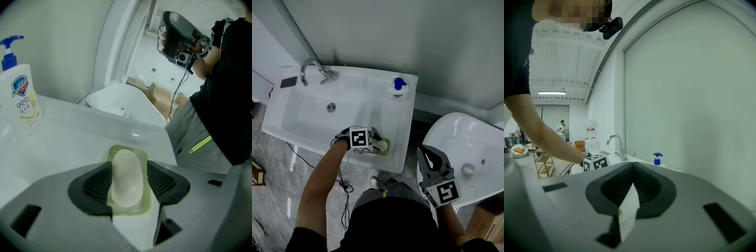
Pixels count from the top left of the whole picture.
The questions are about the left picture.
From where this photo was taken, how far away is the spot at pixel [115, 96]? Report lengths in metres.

Approx. 1.312 metres

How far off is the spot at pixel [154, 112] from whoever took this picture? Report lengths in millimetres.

Approx. 818 millimetres

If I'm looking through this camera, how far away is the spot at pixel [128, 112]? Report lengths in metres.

Approx. 1.407 metres

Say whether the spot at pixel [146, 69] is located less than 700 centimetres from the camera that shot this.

Yes

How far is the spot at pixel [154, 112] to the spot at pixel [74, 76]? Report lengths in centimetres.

Approx. 90.1 centimetres

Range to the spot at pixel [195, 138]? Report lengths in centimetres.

Approx. 23.5 centimetres

